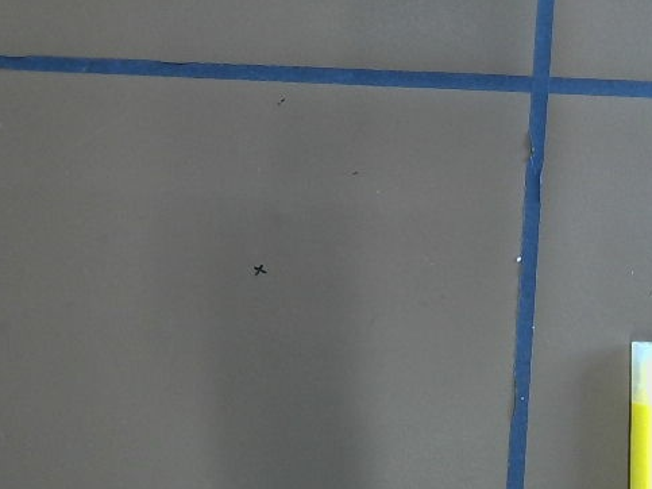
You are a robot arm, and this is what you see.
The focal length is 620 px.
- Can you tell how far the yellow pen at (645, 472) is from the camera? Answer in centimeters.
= 36.1
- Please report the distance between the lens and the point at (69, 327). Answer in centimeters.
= 41.1
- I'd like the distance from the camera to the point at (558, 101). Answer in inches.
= 14.8
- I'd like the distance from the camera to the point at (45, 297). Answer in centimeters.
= 41.3
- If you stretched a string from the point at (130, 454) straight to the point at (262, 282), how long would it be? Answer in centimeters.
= 13.8
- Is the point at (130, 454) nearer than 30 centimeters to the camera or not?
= No.
